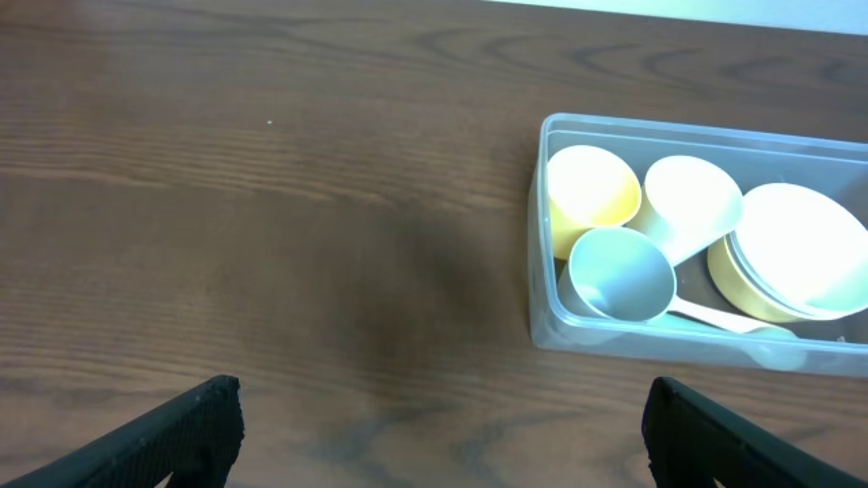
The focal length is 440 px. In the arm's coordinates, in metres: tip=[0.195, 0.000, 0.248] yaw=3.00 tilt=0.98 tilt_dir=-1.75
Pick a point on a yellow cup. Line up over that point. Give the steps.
Yellow cup: pixel (594, 189)
Spot straight below the gripper: (410, 469)
Gap right in the image ~ 0.142 m
Gap up in the image ~ 0.204 m
Image right, in the arm's axes = (cos(yaw), sin(yaw)) = (cos(3.00), sin(3.00)) = (-0.990, 0.141)
Image up, in the arm's axes = (-sin(yaw), cos(yaw)) = (-0.141, -0.990)
Move = gap right * image right + gap up * image up = 0.142 * (-0.990, 0.141) + 0.204 * (-0.141, -0.990) = (-0.169, -0.182) m
Target = tip + move = (0.195, 0.000) + (-0.169, -0.182) = (0.026, -0.182) m
Length of the move = sqrt((-0.169)**2 + (-0.182)**2) = 0.248 m
Already lined up (within 0.02 m)? 0.248 >= 0.02, so no
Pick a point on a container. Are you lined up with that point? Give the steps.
Container: pixel (764, 157)
Spot straight below the gripper: (410, 469)
Gap right in the image ~ 0.299 m
Gap up in the image ~ 0.243 m
Image right, in the arm's axes = (cos(yaw), sin(yaw)) = (cos(3.00), sin(3.00)) = (-0.990, 0.141)
Image up, in the arm's axes = (-sin(yaw), cos(yaw)) = (-0.141, -0.990)
Move = gap right * image right + gap up * image up = 0.299 * (-0.990, 0.141) + 0.243 * (-0.141, -0.990) = (-0.330, -0.198) m
Target = tip + move = (0.195, 0.000) + (-0.330, -0.198) = (-0.135, -0.198) m
Length of the move = sqrt((-0.330)**2 + (-0.198)**2) = 0.385 m
Lined up (within 0.02 m)? 0.385 >= 0.02, so no
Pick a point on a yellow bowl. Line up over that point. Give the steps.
Yellow bowl: pixel (739, 290)
Spot straight below the gripper: (410, 469)
Gap right in the image ~ 0.269 m
Gap up in the image ~ 0.133 m
Image right, in the arm's axes = (cos(yaw), sin(yaw)) = (cos(3.00), sin(3.00)) = (-0.990, 0.141)
Image up, in the arm's axes = (-sin(yaw), cos(yaw)) = (-0.141, -0.990)
Move = gap right * image right + gap up * image up = 0.269 * (-0.990, 0.141) + 0.133 * (-0.141, -0.990) = (-0.285, -0.094) m
Target = tip + move = (0.195, 0.000) + (-0.285, -0.094) = (-0.090, -0.094) m
Length of the move = sqrt((-0.285)**2 + (-0.094)**2) = 0.300 m
Already lined up (within 0.02 m)? 0.300 >= 0.02, so no
